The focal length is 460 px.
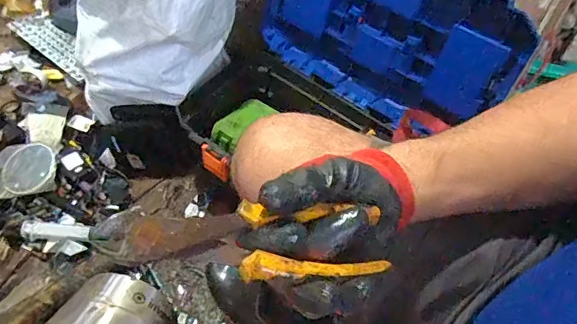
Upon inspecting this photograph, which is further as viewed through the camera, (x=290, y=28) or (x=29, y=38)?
(x=29, y=38)

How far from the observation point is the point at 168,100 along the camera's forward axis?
0.87 m

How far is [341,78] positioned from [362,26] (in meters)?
0.11

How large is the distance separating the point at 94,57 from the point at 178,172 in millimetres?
276

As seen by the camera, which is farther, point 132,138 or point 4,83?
point 4,83

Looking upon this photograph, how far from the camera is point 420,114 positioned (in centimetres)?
81.9

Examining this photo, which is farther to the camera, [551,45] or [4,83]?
[4,83]

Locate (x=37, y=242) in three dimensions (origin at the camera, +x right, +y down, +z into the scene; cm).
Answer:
(-49.1, 15.8, 89.0)

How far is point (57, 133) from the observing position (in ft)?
3.23

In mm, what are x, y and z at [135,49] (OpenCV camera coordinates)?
(-254, -186, 761)

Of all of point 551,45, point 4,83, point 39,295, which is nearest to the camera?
point 39,295

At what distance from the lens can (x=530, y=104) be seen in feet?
1.24

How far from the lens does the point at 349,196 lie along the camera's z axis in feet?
0.99

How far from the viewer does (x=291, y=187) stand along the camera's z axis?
0.878 ft

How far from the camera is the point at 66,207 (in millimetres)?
933

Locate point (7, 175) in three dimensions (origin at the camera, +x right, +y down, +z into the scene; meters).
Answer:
(-0.587, 0.029, 0.954)

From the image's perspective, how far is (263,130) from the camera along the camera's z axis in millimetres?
438

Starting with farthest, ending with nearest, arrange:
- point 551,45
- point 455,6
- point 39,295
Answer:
point 551,45
point 455,6
point 39,295

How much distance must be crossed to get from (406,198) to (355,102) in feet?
1.79

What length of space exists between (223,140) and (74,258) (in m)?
0.36

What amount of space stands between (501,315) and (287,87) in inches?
26.18

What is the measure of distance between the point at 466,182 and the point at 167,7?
1.785 feet

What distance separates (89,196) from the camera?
3.097ft
